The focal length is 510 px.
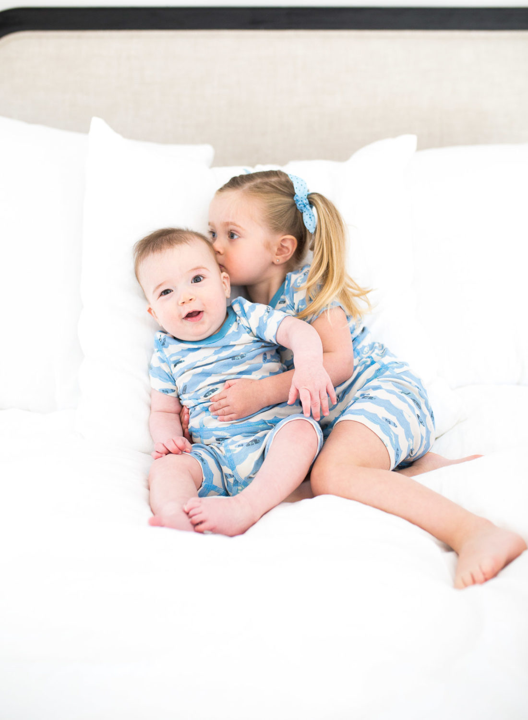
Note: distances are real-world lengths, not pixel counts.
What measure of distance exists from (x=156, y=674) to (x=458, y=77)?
174cm

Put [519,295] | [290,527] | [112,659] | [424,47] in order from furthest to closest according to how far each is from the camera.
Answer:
[424,47], [519,295], [290,527], [112,659]

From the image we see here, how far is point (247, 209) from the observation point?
3.73 feet

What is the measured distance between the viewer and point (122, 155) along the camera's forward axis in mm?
1145

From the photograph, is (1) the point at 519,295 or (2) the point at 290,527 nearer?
(2) the point at 290,527

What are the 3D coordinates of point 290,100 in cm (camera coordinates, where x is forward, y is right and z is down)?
(157, 8, -80)

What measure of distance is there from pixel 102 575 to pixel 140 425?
0.48 meters

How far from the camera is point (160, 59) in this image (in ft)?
5.09

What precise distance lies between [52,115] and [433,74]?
3.87 ft

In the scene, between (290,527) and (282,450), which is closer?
(290,527)

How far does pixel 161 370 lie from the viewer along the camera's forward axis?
1.08 metres

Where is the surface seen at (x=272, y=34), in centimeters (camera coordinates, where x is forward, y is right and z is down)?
(154, 3, -98)

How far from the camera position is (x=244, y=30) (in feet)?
5.05

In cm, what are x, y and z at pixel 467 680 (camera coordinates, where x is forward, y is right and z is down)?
(47, 19, 30)

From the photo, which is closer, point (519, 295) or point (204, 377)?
point (204, 377)

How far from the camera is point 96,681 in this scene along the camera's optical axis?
1.62 feet

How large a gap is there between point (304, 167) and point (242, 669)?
112 cm

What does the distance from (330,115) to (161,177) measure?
70cm

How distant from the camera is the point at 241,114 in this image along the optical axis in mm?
1583

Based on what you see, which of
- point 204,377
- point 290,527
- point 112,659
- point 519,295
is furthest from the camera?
point 519,295

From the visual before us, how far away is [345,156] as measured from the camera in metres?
1.62

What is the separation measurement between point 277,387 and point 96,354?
1.27 ft

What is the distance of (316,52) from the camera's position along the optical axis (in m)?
1.55
